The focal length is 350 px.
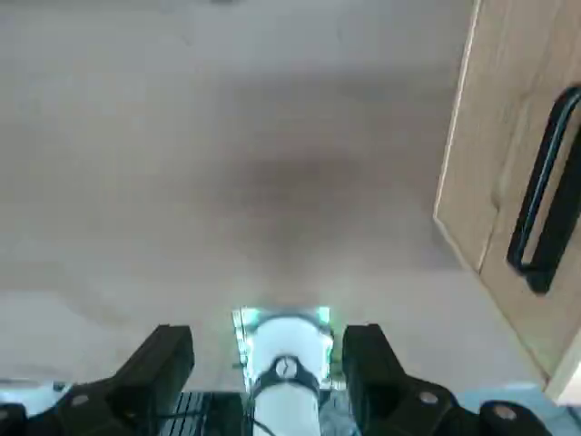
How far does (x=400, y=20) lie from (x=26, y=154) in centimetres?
57.1

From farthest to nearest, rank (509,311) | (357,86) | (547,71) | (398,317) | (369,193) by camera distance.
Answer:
(398,317) → (369,193) → (357,86) → (509,311) → (547,71)

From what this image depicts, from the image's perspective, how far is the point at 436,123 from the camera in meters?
0.506

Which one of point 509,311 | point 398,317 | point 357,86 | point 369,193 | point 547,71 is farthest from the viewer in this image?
point 398,317

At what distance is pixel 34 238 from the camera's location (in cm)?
61.6

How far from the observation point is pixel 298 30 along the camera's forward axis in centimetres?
44.3

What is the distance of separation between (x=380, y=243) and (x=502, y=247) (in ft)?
0.821

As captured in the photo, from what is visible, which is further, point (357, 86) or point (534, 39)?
point (357, 86)

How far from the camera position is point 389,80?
1.558ft

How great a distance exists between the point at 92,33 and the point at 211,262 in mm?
388

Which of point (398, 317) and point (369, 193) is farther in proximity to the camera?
point (398, 317)

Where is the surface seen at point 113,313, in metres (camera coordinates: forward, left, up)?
(0.716, 0.368, -0.189)

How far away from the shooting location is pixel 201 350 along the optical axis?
777 mm

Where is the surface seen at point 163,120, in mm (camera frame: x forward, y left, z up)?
(504, 187, 146)

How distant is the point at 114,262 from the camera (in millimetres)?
644

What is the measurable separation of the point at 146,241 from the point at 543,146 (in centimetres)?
57.9

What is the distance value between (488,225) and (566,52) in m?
0.191

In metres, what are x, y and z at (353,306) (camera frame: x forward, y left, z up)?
(0.704, -0.121, -0.170)

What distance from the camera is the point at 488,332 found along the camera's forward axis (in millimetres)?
748

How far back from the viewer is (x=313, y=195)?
57.0 centimetres

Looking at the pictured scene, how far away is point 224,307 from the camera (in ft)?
2.316

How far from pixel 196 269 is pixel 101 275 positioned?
0.607ft

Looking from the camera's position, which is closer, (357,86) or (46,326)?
(357,86)
